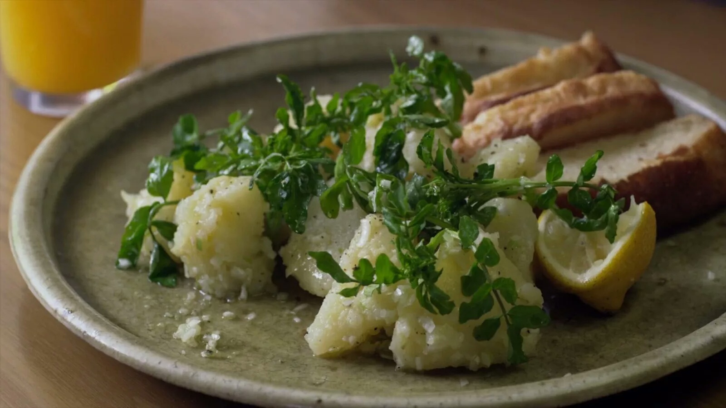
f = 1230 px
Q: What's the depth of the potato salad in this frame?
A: 39.1 centimetres.
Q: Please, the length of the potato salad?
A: 16.3 centimetres.
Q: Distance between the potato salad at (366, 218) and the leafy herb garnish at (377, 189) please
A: 1.2 centimetres.
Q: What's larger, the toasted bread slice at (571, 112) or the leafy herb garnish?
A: The leafy herb garnish.
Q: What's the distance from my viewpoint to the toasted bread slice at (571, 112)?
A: 47.8 centimetres.
